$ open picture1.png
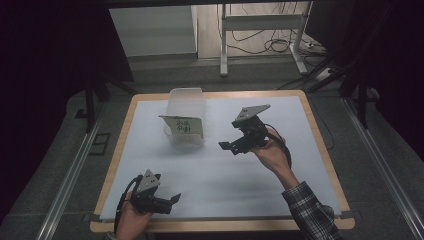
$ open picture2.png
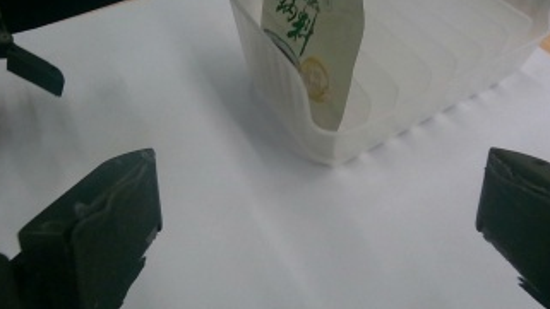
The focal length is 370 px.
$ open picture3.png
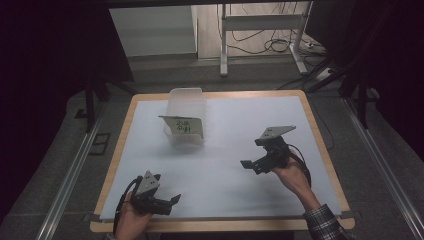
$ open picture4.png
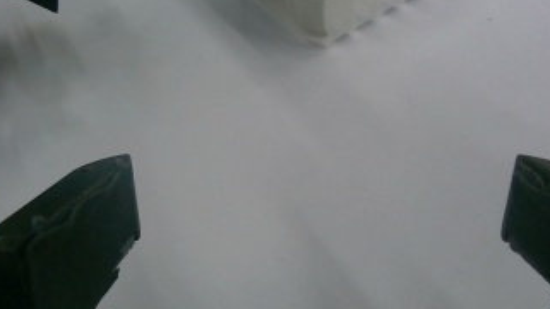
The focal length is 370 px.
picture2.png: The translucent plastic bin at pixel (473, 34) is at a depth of 26.6 centimeters.
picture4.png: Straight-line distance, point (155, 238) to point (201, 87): 11.5 centimeters.
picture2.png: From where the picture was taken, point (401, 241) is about 23.8 centimeters away.
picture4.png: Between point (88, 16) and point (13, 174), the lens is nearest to point (13, 174).
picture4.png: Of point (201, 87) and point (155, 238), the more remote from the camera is point (201, 87).
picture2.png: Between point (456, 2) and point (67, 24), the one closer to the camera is point (456, 2).
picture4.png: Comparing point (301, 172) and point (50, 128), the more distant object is point (50, 128).
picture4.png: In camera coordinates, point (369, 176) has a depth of 21.4 centimeters.
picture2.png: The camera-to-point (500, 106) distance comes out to 29.5 centimeters.
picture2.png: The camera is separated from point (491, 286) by 21.8 centimeters.
